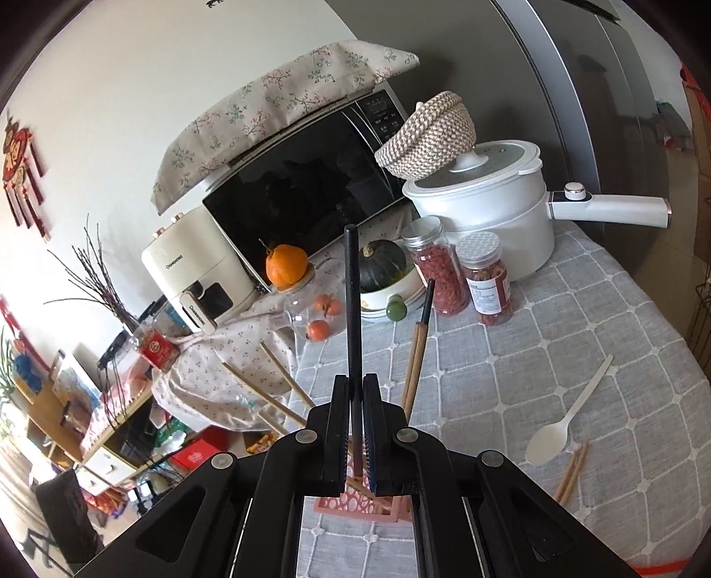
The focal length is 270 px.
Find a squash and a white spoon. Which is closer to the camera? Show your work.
Squash: pixel (287, 263), depth ≈ 45.0 cm
White spoon: pixel (549, 440), depth ≈ 19.9 cm
Depths: 19.9 < 45.0
Closer to the camera: white spoon
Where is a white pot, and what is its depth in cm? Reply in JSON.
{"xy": [492, 187], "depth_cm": 27.9}
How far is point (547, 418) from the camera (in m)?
0.220
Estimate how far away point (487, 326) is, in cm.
35.5
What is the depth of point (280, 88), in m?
0.368
